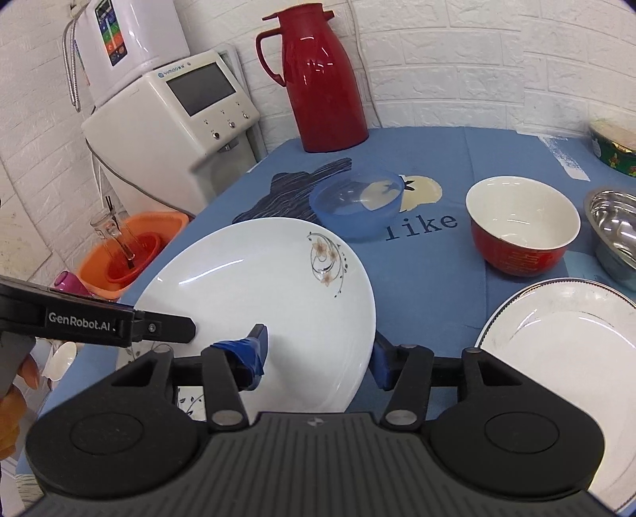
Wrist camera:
- Camera distance of the red bowl at x=521, y=231?
- The depth is 23.6 cm.
- I need the depth offset of the orange basket at x=169, y=223 relative to the red thermos jug at x=322, y=76, please.
- It's 22.7 cm deeper.
- Am I right that the point at x=234, y=252 is closer to the camera than the point at x=364, y=247, or not? Write 1 for yes and 0 for no.
- 1
- Give me the difference in range between the point at x=453, y=113 and the point at x=127, y=301, the first being farther.
- About 16.4 cm.
- Which lies at the greater depth: the point at x=357, y=161 or the point at x=372, y=446?
- The point at x=357, y=161 is further.
